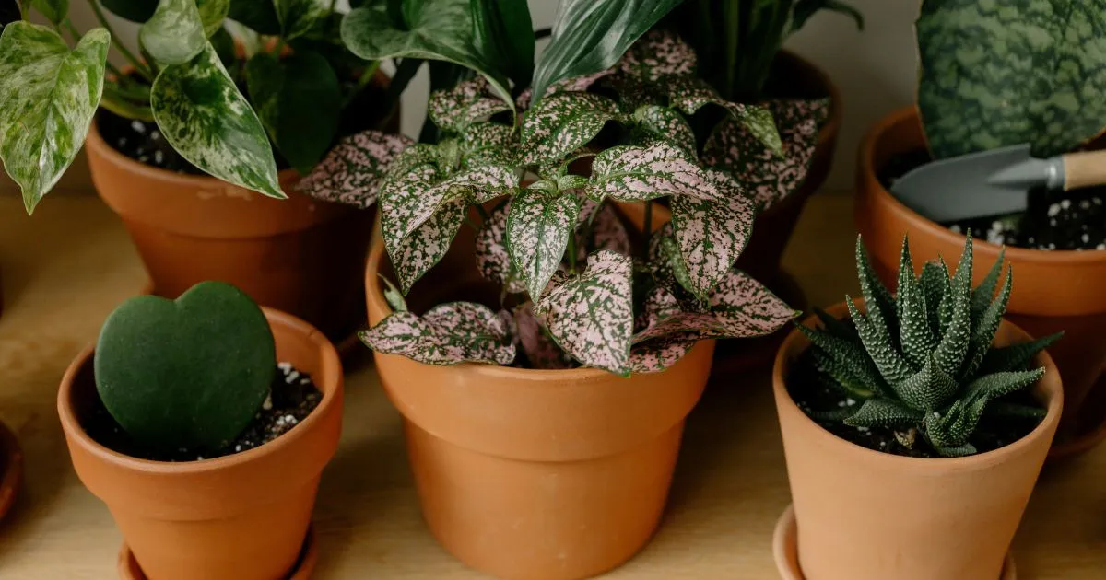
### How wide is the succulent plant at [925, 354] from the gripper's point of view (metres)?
About 0.090 m.

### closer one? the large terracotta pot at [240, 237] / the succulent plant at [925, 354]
The succulent plant.

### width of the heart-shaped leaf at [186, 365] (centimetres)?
About 6.1 cm.

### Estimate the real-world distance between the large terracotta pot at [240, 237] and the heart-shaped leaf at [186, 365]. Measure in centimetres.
About 9.9 cm.

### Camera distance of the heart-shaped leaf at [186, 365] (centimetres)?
About 65.3 cm.

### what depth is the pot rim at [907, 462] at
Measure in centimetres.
About 60.8 cm.

